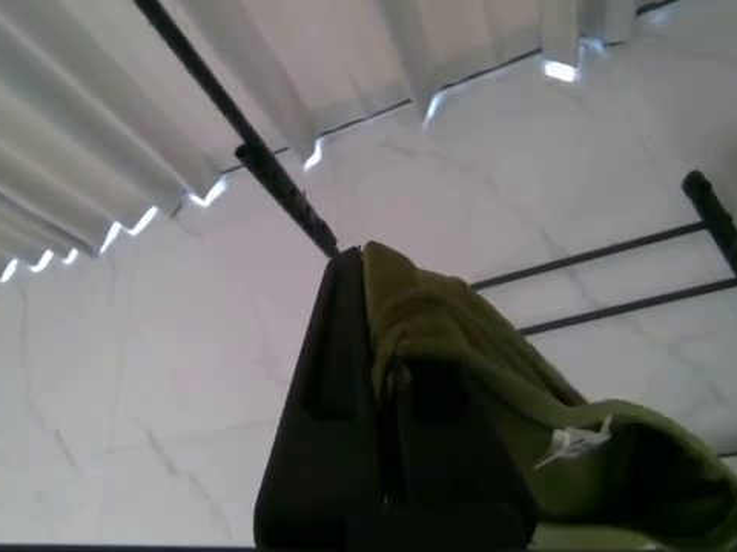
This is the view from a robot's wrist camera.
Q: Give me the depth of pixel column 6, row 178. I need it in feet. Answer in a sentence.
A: Pixel column 6, row 178 sits about 4.9 ft away.
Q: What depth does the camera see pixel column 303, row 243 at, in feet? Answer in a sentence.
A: The depth is 4.9 ft.
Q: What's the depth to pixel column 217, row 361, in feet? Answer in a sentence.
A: I'd estimate 4.7 ft.
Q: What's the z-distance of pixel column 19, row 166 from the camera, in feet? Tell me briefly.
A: Looks like 4.8 ft.
